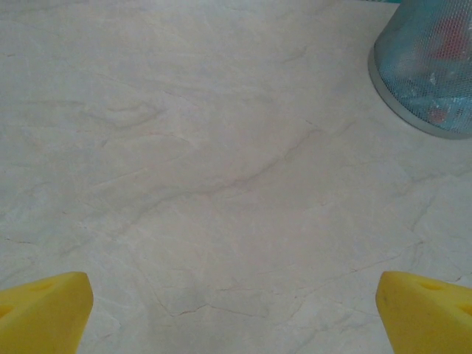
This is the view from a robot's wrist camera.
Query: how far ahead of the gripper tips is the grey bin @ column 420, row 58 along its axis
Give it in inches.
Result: 12.2
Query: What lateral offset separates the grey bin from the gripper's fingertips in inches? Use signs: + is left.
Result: -9.1
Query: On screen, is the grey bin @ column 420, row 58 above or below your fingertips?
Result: above
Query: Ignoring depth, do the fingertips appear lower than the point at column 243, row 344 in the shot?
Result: no
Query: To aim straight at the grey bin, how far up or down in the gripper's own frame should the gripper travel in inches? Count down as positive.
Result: -2.0
